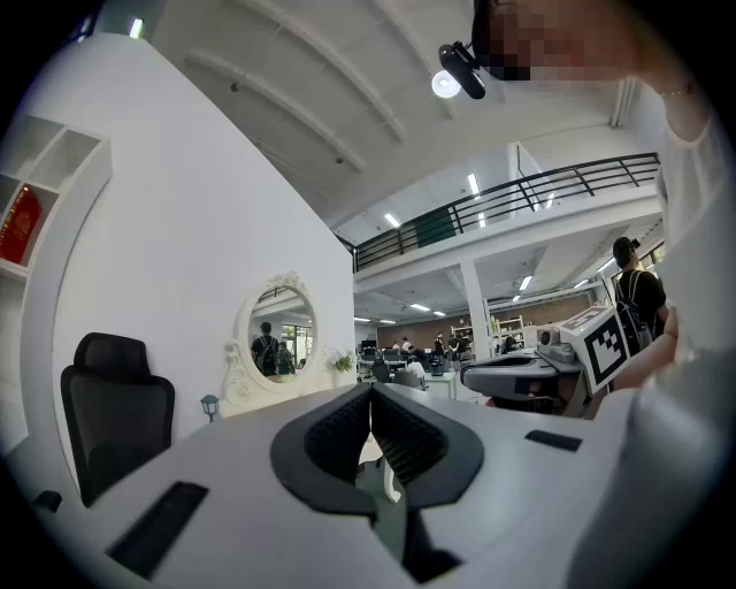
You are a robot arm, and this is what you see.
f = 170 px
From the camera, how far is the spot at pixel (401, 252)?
The depth is 3.83 m.
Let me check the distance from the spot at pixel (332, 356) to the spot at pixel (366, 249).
3.51 m or so.
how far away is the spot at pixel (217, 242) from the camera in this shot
It's 0.75 m away.
